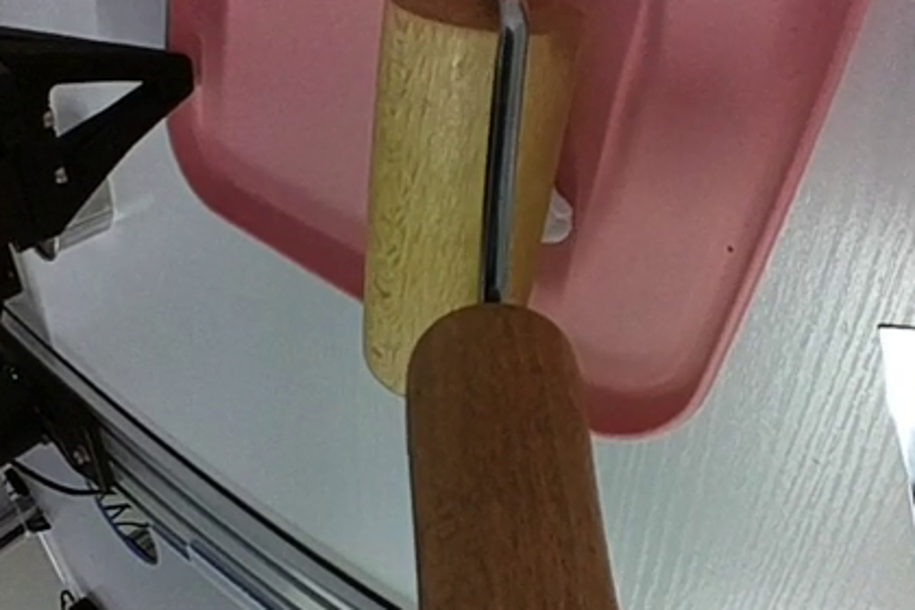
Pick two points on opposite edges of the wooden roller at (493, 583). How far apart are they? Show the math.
Physical size: about 2.4 cm
Endpoints: (421, 588), (610, 577)
Size in pixels = sqrt((610 - 421)^2 + (588 - 577)^2) = 189 px
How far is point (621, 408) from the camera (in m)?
0.21
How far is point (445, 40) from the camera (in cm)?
13.0
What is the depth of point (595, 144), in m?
0.19
